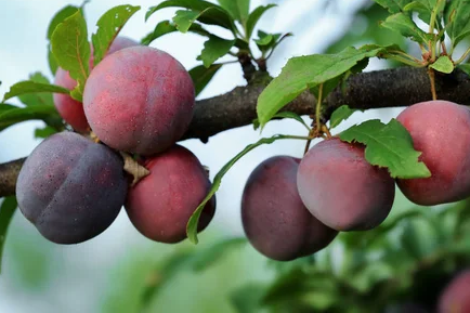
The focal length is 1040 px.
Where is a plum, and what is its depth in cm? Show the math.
Pixel: (72, 187)
Edges: (35, 225), (109, 148)
Size in the image = √((109 - 35)² + (225 - 148)²) = 107 px
True size ≈ 4.5 cm
Distance from the camera = focal length · true size / size in the image = 1040 · 4.5 / 107 = 43.7 cm
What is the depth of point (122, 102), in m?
0.437
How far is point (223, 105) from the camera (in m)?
0.479
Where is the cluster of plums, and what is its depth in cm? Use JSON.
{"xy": [360, 185], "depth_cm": 41.7}
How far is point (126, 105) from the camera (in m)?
0.436
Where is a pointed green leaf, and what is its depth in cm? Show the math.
Pixel: (307, 77)
Edges: (256, 107), (381, 48)
Size in the image = √((381 - 256)² + (107 - 48)²) = 138 px
True size ≈ 5.4 cm
Distance from the camera = focal length · true size / size in the image = 1040 · 5.4 / 138 = 40.7 cm
